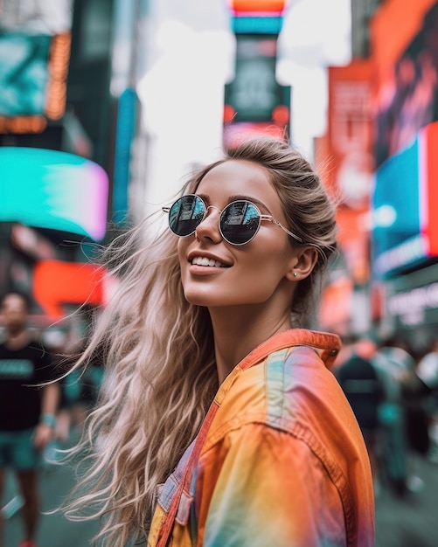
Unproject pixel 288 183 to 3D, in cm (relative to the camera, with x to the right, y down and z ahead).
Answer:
(19, -25, 136)

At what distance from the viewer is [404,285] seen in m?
19.3

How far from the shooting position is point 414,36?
383 inches

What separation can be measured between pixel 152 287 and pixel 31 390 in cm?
263

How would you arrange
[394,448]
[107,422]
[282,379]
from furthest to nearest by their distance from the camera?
[394,448] > [107,422] > [282,379]

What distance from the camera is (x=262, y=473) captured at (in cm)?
83

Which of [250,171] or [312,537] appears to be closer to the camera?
[312,537]

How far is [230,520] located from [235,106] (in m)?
10.1

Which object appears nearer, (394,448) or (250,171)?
(250,171)

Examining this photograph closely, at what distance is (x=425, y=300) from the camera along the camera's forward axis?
14102 millimetres

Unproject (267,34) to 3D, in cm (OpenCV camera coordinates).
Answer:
(107, -532, 1090)

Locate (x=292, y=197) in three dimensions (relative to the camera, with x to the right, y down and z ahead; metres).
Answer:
(0.20, -0.21, 1.35)

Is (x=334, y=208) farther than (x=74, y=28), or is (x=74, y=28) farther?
(x=74, y=28)

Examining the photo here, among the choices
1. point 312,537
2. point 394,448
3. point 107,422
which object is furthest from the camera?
point 394,448

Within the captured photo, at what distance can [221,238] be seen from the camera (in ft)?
4.16

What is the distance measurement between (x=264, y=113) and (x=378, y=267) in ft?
15.4

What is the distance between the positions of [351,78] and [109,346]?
11.1 metres

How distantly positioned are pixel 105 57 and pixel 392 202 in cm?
1335

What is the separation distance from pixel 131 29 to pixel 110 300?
3261cm

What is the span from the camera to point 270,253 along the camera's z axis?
1.28m

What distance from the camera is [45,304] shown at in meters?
19.1

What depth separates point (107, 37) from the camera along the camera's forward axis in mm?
18109

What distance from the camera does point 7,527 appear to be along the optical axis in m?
4.30
